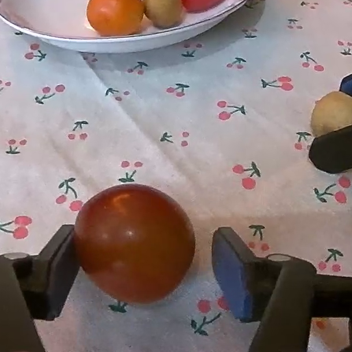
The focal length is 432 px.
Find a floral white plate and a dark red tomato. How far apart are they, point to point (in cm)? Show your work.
Floral white plate: at (49, 5), depth ≈ 28.7 cm
Dark red tomato: at (135, 244), depth ≈ 12.8 cm
Offset across the image ≈ 13.9 cm
Depth offset = 28.7 - 12.8 = 15.9 cm
Total distance = √(offset across the image² + depth offset²) = √(13.9² + 15.9²) = 21.1 cm
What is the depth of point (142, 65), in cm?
25.1
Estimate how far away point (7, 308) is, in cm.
7.7
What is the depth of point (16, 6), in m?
0.270
